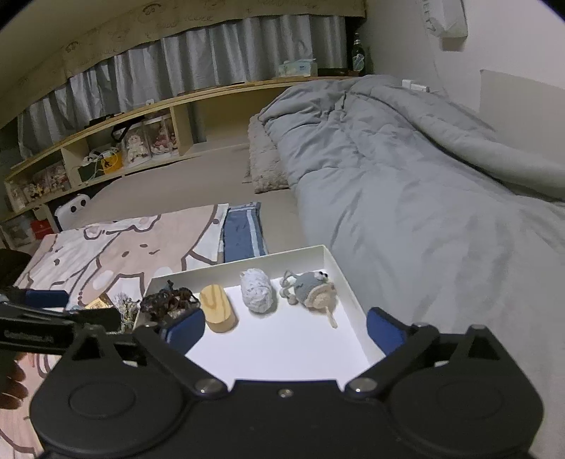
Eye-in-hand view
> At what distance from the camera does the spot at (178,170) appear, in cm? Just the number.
102.6
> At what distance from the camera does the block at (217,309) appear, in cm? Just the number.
38.0
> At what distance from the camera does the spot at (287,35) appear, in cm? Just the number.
105.6
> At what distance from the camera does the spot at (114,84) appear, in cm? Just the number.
107.6
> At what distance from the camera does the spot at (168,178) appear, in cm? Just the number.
96.7
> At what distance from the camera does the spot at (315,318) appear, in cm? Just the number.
37.9
